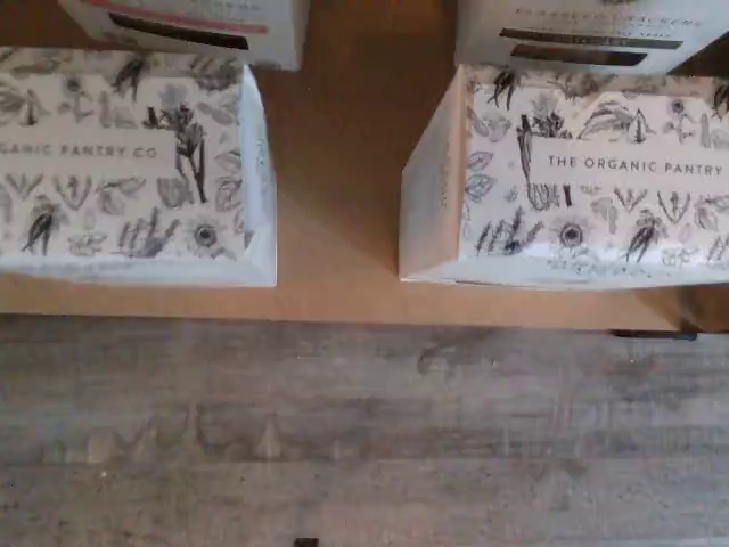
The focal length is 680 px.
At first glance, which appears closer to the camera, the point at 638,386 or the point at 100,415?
the point at 100,415

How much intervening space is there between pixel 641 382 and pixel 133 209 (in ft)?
1.28

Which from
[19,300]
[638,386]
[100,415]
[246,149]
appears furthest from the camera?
[638,386]

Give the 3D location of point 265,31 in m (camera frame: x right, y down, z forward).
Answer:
(-0.054, -0.127, 0.344)

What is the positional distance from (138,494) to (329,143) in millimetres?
256

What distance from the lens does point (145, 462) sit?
0.45 meters

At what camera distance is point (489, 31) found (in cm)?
36.2

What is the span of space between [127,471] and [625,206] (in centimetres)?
36.1

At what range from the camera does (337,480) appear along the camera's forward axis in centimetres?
45.9

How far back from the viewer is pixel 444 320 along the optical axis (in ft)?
1.33

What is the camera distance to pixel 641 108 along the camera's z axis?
0.728 feet

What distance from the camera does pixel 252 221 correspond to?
0.713 feet

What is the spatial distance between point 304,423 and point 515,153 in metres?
0.29

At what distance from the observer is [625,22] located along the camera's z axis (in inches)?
13.30

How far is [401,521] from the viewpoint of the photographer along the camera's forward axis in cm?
46.1

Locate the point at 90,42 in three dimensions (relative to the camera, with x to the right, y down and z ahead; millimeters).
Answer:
(-160, -137, 390)

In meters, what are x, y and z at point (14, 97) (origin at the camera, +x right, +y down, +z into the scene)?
(-0.108, -0.056, 0.207)

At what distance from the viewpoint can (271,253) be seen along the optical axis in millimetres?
345

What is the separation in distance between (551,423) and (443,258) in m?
0.27

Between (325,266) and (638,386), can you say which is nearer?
(325,266)

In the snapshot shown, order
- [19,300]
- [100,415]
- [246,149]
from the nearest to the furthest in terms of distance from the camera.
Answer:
[246,149]
[19,300]
[100,415]

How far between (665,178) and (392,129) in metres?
0.21

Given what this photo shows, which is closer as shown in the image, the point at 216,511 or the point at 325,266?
the point at 325,266
